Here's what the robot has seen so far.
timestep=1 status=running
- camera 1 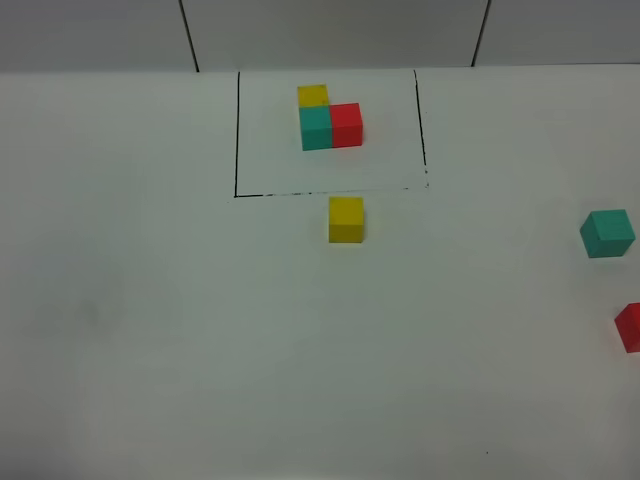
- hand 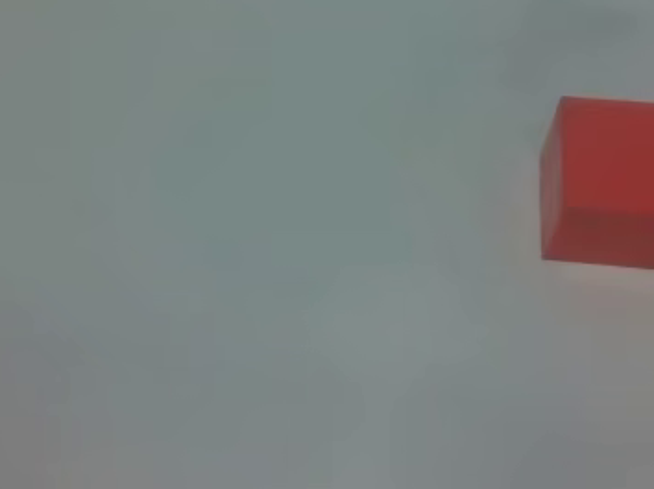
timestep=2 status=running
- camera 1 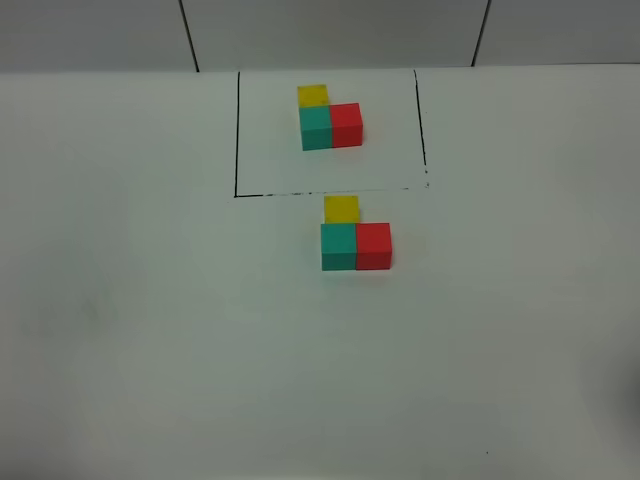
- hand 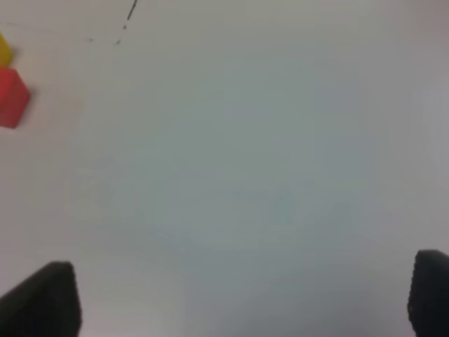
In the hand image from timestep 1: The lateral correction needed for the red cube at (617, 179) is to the right.
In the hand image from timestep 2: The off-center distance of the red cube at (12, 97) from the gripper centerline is 179 mm to the left.
